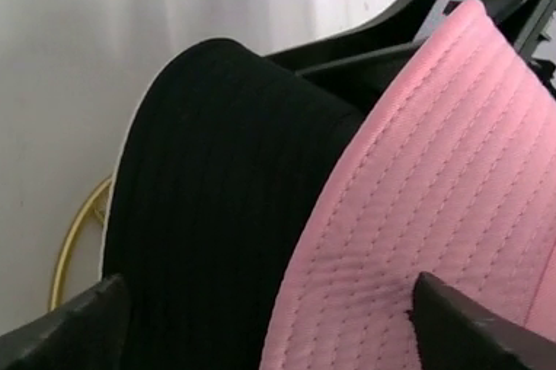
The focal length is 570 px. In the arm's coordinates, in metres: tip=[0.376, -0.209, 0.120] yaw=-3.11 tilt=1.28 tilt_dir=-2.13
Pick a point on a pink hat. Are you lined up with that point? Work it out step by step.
Pink hat: pixel (467, 184)
Going straight down, the gripper lands at: (266, 287)
Offset right in the picture ≈ 0.026 m
Offset up in the picture ≈ 0.027 m
Picture right, in the arm's axes = (cos(yaw), sin(yaw)) = (cos(-3.11), sin(-3.11)) = (-1.000, -0.032)
Picture up, in the arm's axes = (-sin(yaw), cos(yaw)) = (0.032, -1.000)
Move = offset right × picture right + offset up × picture up = 0.026 × (-1.000, -0.032) + 0.027 × (0.032, -1.000) = (-0.025, -0.028) m
New position = tip + move = (0.376, -0.209) + (-0.025, -0.028) = (0.351, -0.237) m
Length of the move = √((-0.025)² + (-0.028)²) = 0.038 m
Lined up (within 0.02 m)? 0.038 ≥ 0.02, so no
